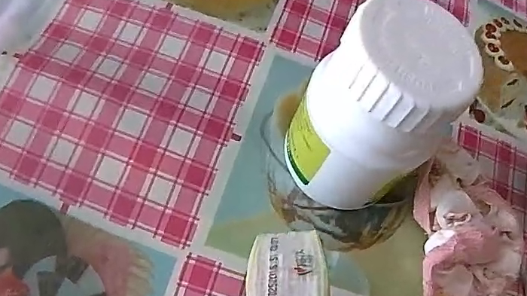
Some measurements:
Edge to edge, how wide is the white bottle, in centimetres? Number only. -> 5.3
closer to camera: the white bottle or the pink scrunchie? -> white bottle
